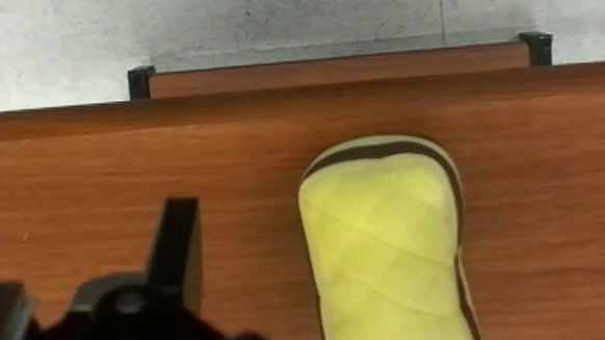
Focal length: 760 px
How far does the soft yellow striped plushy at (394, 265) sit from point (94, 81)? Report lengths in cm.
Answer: roughly 85.8 cm
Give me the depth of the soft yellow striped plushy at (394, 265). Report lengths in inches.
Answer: roughly 9.5 in
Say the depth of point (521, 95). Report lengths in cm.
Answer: roughly 26.7 cm
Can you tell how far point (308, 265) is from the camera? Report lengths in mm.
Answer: roughly 266 mm
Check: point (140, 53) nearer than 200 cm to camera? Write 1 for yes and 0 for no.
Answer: 1
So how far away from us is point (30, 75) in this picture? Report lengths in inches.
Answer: roughly 40.3 in
